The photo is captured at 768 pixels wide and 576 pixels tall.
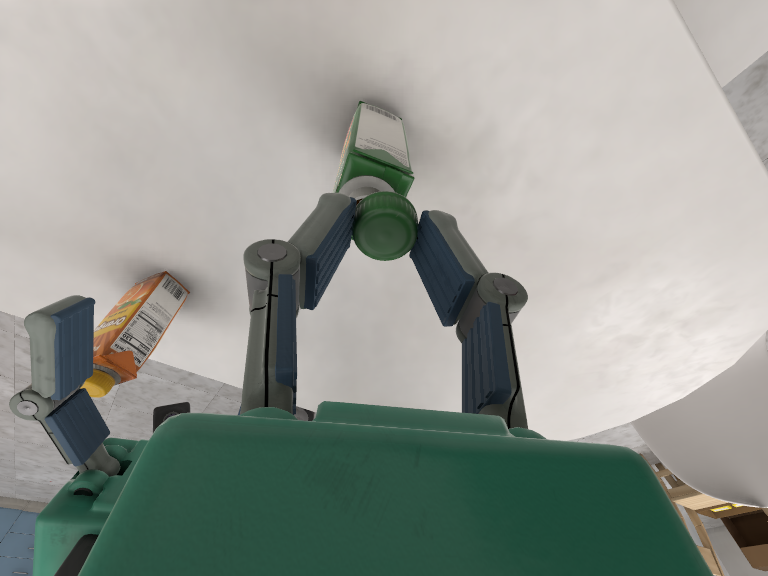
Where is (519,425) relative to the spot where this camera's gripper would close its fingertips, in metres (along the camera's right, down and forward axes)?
(0.030, 0.049, -0.053)

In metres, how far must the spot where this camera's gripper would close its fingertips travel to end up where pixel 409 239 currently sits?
0.010

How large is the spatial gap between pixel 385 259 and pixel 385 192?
0.027 metres

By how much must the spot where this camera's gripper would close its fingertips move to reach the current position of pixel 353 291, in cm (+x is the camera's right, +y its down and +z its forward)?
(-3.4, 2.2, 22.8)

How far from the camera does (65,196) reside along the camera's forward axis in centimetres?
27.7

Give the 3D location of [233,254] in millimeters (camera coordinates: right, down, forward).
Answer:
(-148, -33, 320)

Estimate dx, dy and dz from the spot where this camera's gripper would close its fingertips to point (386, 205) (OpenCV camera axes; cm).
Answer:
(0.1, -1.2, -0.7)

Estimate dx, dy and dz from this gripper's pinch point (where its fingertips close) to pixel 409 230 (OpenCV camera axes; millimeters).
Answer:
(9, -4, -1)

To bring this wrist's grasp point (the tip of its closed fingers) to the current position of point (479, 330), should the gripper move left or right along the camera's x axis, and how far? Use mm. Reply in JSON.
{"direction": "right", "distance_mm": 27}

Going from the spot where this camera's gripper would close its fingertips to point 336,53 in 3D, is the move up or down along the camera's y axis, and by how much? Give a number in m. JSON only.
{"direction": "up", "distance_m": 0.136}

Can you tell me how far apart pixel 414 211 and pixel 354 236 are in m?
0.026

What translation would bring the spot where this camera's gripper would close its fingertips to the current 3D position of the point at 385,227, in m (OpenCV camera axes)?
(0.000, -0.005, -0.001)

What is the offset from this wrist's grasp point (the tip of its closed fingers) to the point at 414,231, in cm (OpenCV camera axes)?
(1.1, -0.4, 0.0)

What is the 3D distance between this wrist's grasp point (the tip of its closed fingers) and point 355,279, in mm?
219

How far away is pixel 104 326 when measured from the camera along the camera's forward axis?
28.5 cm

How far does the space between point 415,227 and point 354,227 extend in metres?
0.023

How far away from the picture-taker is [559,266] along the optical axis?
0.334 meters

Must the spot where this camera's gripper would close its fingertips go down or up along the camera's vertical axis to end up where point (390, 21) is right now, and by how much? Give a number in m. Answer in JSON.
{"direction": "up", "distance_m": 0.148}

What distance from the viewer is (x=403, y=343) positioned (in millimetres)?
415

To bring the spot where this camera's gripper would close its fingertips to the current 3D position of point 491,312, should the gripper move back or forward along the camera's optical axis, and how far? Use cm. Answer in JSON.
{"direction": "back", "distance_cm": 3.6}
